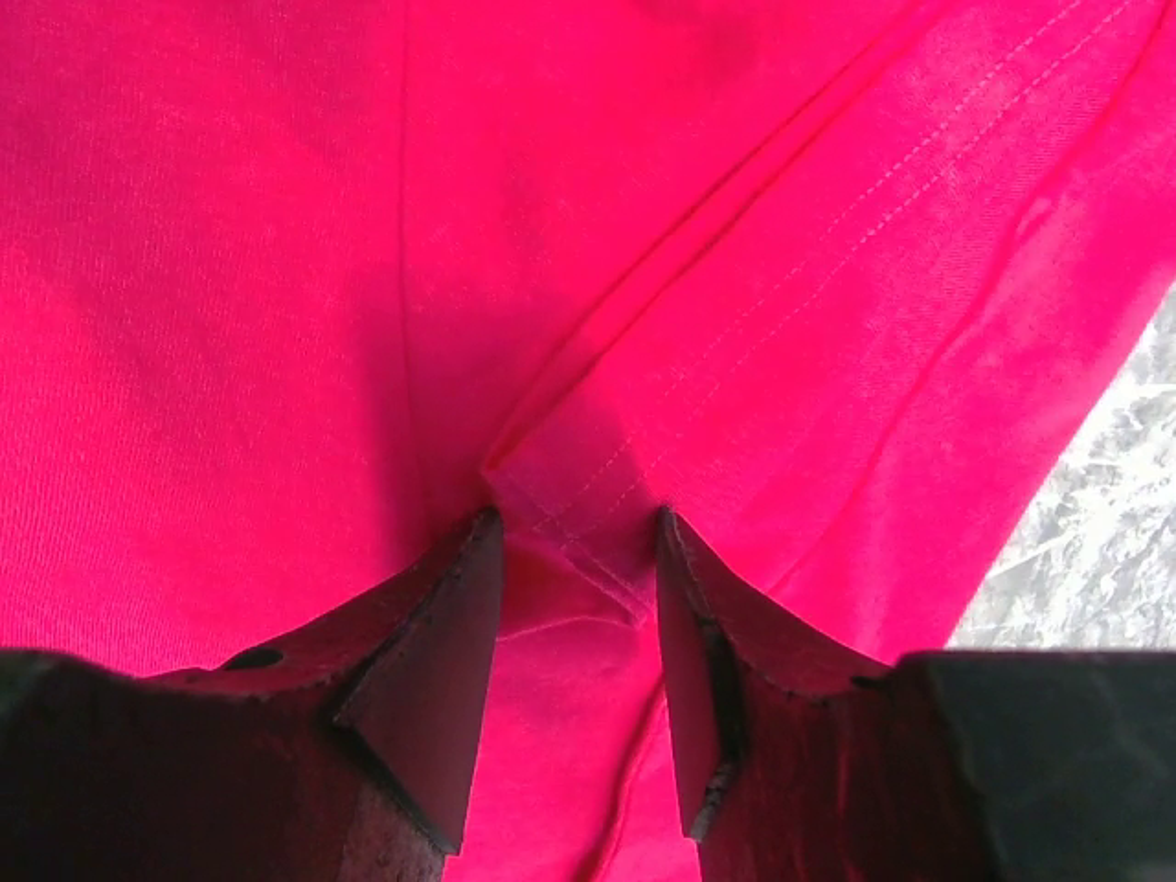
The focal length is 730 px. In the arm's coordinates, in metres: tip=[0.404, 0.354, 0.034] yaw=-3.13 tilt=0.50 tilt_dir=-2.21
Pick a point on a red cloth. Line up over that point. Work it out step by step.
Red cloth: pixel (361, 274)
Going straight down, the gripper lands at: (575, 524)
Offset right in the image: about -0.034 m
Offset up in the image: about 0.052 m
Image right, in the arm's axes = (cos(yaw), sin(yaw)) = (cos(-3.13), sin(-3.13)) = (-1.000, -0.012)
Image up, in the arm's axes = (-sin(yaw), cos(yaw)) = (0.012, -1.000)
Move = offset right * image right + offset up * image up = -0.034 * (-1.000, -0.012) + 0.052 * (0.012, -1.000) = (0.035, -0.052) m
Target = tip + move = (0.404, 0.354) + (0.035, -0.052) = (0.439, 0.302) m
Distance to move = sqrt(0.035^2 + (-0.052)^2) = 0.063 m
Lined up before moving (within 0.02 m)? 0.063 >= 0.02, so no
